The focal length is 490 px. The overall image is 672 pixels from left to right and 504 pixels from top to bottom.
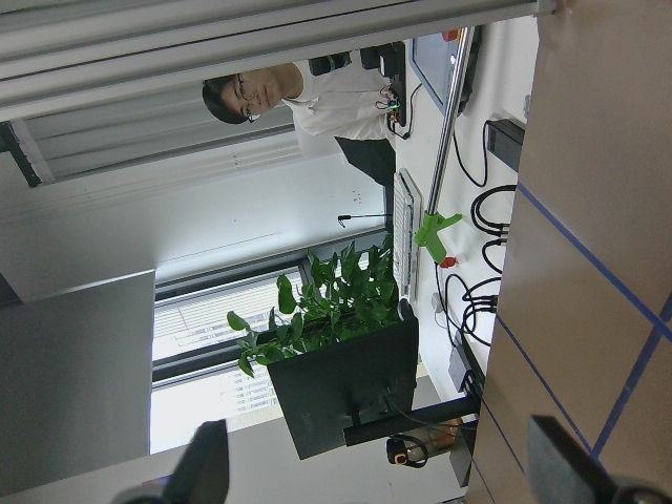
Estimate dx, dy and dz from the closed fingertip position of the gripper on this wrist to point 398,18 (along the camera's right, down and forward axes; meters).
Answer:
(0.039, -0.253, 0.248)

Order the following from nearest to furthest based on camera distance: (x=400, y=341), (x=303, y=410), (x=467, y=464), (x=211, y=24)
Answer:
1. (x=211, y=24)
2. (x=400, y=341)
3. (x=303, y=410)
4. (x=467, y=464)

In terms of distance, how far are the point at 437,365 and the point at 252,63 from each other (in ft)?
3.937

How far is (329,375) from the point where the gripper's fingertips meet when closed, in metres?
0.867

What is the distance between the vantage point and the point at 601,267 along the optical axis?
1.576 feet

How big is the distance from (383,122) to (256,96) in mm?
432

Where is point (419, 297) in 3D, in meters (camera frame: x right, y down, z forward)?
(0.241, 0.135, 1.451)

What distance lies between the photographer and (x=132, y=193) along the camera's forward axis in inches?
137.93

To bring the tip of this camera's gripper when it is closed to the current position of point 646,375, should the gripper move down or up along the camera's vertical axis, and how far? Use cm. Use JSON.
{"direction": "down", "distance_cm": 5.8}

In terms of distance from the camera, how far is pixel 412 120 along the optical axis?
3.703 ft

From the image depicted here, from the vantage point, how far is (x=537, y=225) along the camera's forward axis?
1.890ft

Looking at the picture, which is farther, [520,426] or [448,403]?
[448,403]

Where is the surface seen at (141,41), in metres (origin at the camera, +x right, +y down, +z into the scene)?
(-0.149, -0.159, 0.369)

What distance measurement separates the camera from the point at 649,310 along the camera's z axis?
0.431 meters

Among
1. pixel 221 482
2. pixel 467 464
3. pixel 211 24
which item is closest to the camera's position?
pixel 221 482

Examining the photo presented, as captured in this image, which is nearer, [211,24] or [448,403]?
[211,24]

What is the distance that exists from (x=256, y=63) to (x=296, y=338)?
2.648 m

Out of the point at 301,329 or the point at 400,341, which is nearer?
the point at 400,341

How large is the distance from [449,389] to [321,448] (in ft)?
1.278

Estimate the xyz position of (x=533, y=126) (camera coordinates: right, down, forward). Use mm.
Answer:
(213, -137, 531)

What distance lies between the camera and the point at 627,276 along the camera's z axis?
447mm

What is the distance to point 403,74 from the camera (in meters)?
1.104

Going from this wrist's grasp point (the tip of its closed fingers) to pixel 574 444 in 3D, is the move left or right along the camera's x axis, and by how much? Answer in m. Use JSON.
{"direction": "right", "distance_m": 0.049}

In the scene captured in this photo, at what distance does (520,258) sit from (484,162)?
0.255m

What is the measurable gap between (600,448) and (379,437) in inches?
24.17

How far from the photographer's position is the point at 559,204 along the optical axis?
52.2 centimetres

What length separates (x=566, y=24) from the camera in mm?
439
